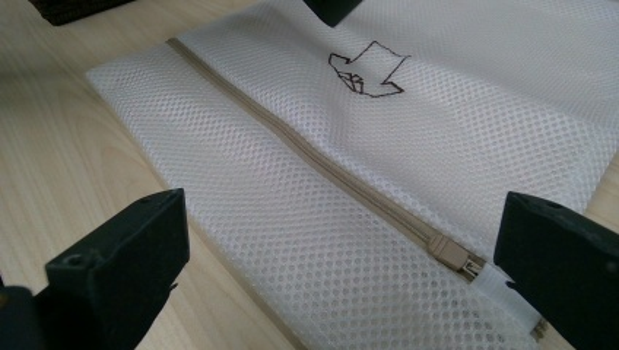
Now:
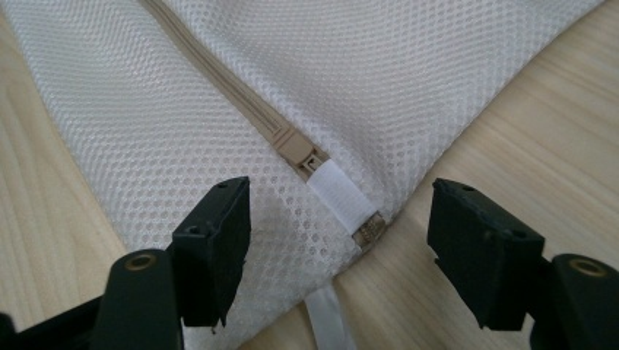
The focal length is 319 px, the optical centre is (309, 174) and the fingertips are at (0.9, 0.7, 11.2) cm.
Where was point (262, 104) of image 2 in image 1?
[404, 212]
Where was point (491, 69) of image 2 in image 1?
[583, 176]
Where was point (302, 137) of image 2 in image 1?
[456, 245]
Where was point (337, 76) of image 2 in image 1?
[449, 182]
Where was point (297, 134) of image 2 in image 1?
[451, 242]
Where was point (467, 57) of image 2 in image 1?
[560, 166]
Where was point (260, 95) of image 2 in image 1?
[401, 205]
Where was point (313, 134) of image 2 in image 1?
[465, 241]
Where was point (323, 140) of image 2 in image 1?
[476, 247]
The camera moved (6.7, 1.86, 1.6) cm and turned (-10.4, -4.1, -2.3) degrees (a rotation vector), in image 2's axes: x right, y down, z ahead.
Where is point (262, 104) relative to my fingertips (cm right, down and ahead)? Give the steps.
In image 1: (404, 212)
Lens distortion: small
With the camera's turn undone = (404, 212) rotated by (10.4, 4.1, 2.3) degrees = (428, 158)
Shift in x = 428 - 262 = 166 px
Pixels from centre = 428 - 309 = 119 px
Depth = (focal length * move right - pixels from centre * move ahead) / shift = (319 * 6.7 - 119 * 1.6) / 166 = (2137.3 - 190.4) / 166 = 1946.9 / 166 = 11.7 cm
Right of the camera = (x - centre x) * depth / focal length = (262 - 309) * 11.7 / 319 = -1.7 cm
Down from the camera = (y - centre y) * depth / focal length = (104 - 174) * 11.7 / 319 = -2.6 cm
Offset = (right, down, depth) - fingertips = (-1.7, -2.6, 11.7) - (0.9, 0.7, 11.2) = (-2.6, -3.3, 0.5) cm
If I closed now, would that point be between the fingertips? no
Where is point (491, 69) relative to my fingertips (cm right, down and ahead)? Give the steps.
In image 1: (583, 176)
Lens distortion: small
With the camera's turn undone = (583, 176) rotated by (10.4, 4.1, 2.3) degrees = (630, 128)
Shift in x = 630 - 491 = 139 px
Pixels from centre = 630 - 309 = 321 px
Depth = (focal length * move right - pixels from centre * move ahead) / shift = (319 * 6.7 - 321 * 1.6) / 139 = (2137.3 - 513.6) / 139 = 1623.7 / 139 = 11.7 cm
Right of the camera = (x - centre x) * depth / focal length = (491 - 309) * 11.7 / 319 = 6.7 cm
Down from the camera = (y - centre y) * depth / focal length = (69 - 174) * 11.7 / 319 = -3.9 cm
Offset = (right, down, depth) - fingertips = (6.7, -3.9, 11.7) - (0.9, 0.7, 11.2) = (5.8, -4.6, 0.5) cm
If I closed now, would that point be between the fingertips? no
